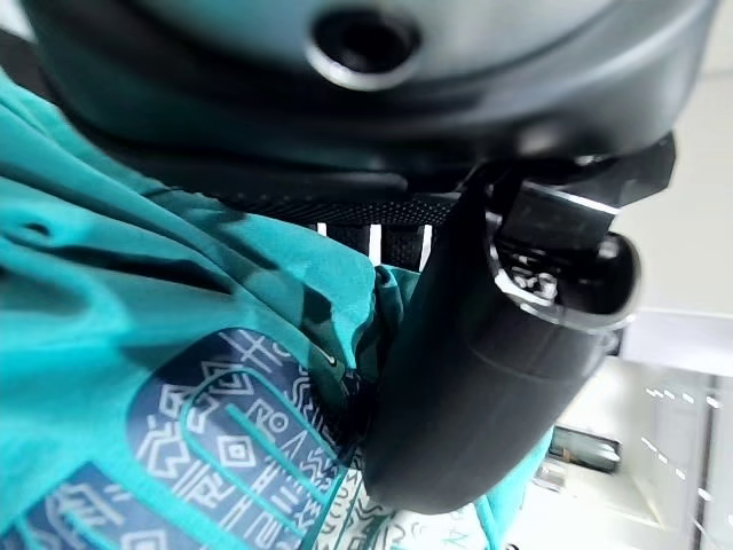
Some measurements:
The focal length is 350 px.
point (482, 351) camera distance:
6.1cm
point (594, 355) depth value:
6.0cm
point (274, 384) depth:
7.2cm
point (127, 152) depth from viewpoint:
5.4cm
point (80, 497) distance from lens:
6.6cm
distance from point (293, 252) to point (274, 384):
3.3cm
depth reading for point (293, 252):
8.7cm
